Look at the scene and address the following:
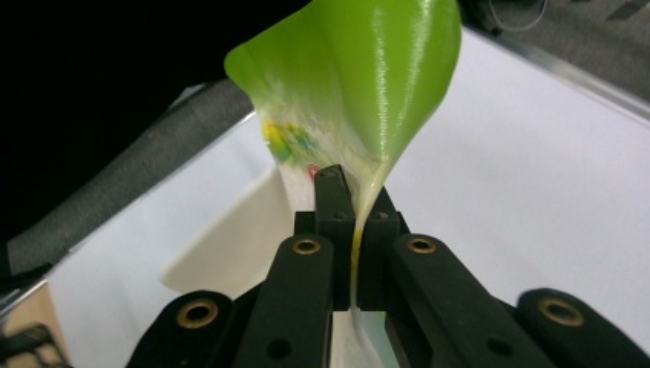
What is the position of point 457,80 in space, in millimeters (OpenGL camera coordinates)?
(139, 108, -343)

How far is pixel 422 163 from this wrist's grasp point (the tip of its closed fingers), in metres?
0.218

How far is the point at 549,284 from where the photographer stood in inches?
9.48

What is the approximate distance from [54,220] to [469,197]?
1.542m

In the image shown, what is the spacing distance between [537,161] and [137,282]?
381 mm

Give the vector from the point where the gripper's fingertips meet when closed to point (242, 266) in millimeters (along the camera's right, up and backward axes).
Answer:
(-71, -54, -144)

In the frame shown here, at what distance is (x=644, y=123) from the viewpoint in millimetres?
275

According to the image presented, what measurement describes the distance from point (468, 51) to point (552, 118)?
11.6 cm

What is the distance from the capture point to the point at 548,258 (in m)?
0.248

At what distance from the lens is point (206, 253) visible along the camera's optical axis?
22.5 cm

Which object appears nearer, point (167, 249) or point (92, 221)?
point (167, 249)

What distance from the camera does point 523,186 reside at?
0.277 meters

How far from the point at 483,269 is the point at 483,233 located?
2.9 centimetres

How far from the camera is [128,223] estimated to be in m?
0.348

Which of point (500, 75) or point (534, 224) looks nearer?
point (534, 224)

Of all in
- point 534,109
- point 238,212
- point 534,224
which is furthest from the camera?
point 534,109

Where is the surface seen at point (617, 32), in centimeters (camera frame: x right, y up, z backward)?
(96.2, 49.8, -108.5)

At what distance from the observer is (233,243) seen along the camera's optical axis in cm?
23.7

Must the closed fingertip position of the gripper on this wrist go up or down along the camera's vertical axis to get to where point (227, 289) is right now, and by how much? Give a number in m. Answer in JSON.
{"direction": "down", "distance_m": 0.072}

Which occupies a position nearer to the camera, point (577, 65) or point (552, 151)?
point (552, 151)

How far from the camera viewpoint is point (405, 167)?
1.033ft

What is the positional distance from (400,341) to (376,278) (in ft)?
0.051

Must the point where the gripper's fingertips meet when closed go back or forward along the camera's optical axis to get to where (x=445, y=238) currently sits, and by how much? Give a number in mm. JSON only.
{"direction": "forward", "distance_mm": 162}

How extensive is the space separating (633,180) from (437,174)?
0.477 feet

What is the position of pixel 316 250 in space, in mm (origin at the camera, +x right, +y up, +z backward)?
(-2, -14, -72)

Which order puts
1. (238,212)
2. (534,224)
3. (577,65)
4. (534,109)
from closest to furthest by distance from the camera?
(238,212)
(534,224)
(534,109)
(577,65)

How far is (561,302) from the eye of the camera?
0.194 feet
